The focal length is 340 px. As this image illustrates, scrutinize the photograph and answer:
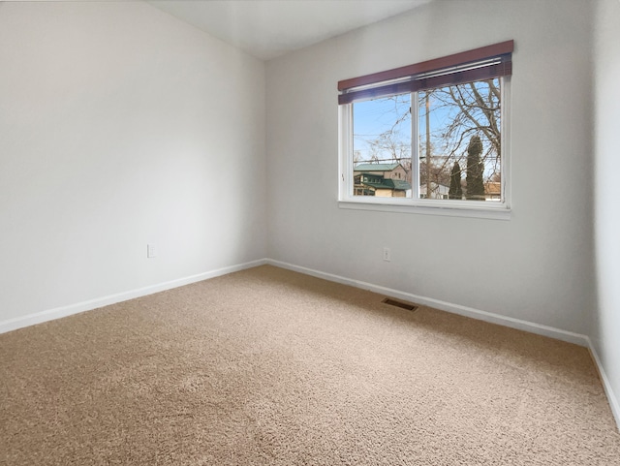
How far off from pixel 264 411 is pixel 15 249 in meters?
2.07

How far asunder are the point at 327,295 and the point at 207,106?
223 centimetres

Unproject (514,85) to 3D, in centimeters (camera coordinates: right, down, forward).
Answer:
(139, -100, 228)

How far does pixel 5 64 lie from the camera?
2.17 m

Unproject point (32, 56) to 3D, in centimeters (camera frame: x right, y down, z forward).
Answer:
(-188, -120, 228)

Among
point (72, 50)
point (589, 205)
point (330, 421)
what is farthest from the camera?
point (72, 50)

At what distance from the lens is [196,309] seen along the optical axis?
2.68m

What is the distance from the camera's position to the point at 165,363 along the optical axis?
1872 millimetres

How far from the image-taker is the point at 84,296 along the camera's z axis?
2637 millimetres

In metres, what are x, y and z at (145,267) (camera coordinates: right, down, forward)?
(-1.48, 0.31, 3.02)

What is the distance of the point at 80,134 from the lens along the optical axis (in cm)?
253

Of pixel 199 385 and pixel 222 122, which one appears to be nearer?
pixel 199 385

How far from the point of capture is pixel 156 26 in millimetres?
2928

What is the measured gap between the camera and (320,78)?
134 inches

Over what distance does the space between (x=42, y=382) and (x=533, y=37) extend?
3477mm

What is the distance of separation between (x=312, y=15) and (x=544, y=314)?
293cm

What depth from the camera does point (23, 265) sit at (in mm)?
2316

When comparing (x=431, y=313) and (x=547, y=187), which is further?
(x=431, y=313)

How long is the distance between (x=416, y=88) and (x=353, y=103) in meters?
0.69

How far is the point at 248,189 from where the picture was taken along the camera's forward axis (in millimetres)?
3906

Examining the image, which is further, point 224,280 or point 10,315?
point 224,280

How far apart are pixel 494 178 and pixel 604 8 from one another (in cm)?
109

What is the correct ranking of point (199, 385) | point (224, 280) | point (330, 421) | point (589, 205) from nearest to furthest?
1. point (330, 421)
2. point (199, 385)
3. point (589, 205)
4. point (224, 280)
